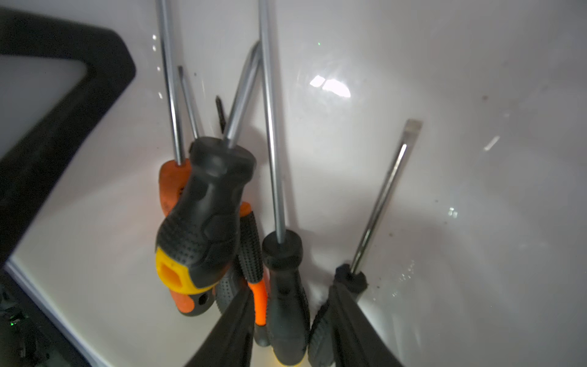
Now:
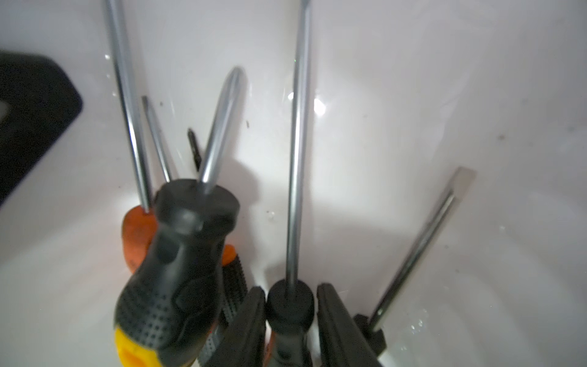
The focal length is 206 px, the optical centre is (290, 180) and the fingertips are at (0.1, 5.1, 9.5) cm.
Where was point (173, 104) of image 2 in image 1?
[203, 76]
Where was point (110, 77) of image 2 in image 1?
[156, 50]
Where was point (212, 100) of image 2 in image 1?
[236, 70]
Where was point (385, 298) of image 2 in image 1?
[362, 242]
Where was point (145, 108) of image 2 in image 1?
[180, 77]
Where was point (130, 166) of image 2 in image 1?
[167, 126]
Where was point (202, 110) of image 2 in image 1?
[227, 79]
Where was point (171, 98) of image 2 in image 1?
[201, 71]
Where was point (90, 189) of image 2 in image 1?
[136, 149]
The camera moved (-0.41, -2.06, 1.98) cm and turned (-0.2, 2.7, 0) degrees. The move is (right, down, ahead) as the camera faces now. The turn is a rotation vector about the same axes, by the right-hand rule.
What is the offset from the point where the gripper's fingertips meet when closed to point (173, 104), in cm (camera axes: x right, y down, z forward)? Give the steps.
In image 1: (203, 76)
Lens distortion: small, but non-square pixels can throw off triangulation
Depth ≈ 8.6 cm
Right of the camera ≈ -4.9 cm
Down from the camera ≈ -3.0 cm
Offset = (right, down, depth) - fingertips = (-4.9, -3.0, 8.6) - (0.1, 5.1, 9.5) = (-5.0, -8.1, -0.9) cm
Would closing now pinch that exact spot? no
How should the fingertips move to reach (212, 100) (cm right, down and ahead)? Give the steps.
In image 1: (236, 70)
Lens distortion: small, but non-square pixels can throw off triangulation
Depth ≈ 8.1 cm
Right of the camera ≈ -3.1 cm
Down from the camera ≈ -2.9 cm
Offset = (right, down, depth) - fingertips = (-3.1, -2.9, 8.1) - (0.1, 5.1, 9.5) = (-3.2, -8.0, -1.4) cm
Would closing now pinch that exact spot? no
